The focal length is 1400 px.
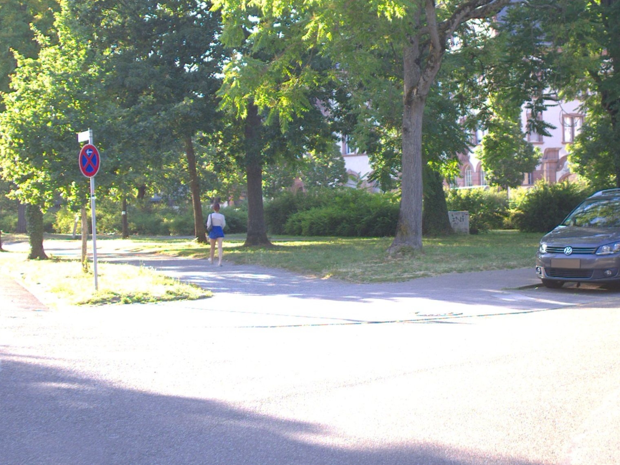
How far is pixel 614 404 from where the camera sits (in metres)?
10.3

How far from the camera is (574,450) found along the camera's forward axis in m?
8.41

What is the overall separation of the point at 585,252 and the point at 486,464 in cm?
1527

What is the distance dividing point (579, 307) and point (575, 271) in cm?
283

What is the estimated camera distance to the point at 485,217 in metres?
56.4

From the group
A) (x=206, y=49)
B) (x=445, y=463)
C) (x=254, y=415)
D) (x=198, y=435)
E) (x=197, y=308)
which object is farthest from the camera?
(x=206, y=49)

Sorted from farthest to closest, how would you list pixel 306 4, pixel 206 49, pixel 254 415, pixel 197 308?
pixel 206 49, pixel 306 4, pixel 197 308, pixel 254 415

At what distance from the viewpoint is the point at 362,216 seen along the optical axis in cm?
5913

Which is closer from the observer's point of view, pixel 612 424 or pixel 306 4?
pixel 612 424

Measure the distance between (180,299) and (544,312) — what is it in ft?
23.1

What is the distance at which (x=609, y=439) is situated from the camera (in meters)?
8.87

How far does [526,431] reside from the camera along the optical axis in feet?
29.8

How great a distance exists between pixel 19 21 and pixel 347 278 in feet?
62.9

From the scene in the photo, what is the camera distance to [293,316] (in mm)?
20444

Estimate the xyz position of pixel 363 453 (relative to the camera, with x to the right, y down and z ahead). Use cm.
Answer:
(32, 132, 842)

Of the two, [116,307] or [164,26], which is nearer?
[116,307]

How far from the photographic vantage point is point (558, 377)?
11.9 meters

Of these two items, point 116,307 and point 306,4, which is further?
point 306,4

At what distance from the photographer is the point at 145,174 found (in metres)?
31.3

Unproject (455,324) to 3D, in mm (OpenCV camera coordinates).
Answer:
(1823, 1143, 17518)

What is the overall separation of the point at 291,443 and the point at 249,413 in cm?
126

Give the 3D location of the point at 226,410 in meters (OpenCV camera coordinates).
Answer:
(-0.61, 1.29, 10.18)

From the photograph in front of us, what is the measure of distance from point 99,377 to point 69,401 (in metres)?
1.64
